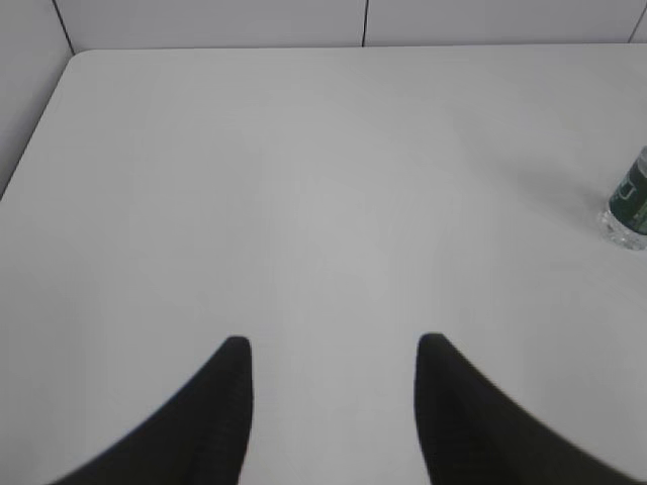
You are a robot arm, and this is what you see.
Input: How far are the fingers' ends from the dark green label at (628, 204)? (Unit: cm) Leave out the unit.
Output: 42
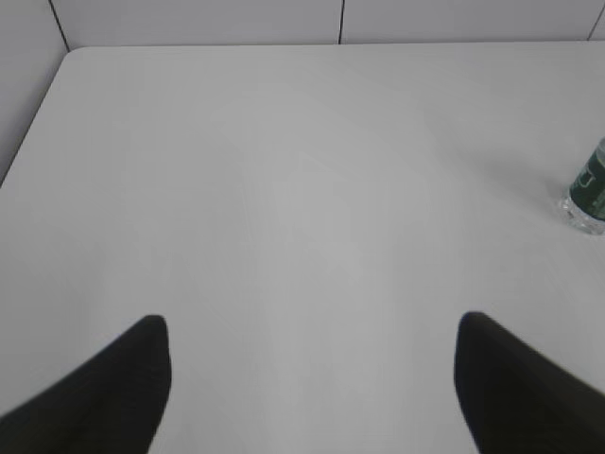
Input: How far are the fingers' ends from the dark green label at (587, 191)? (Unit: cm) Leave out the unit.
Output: 42
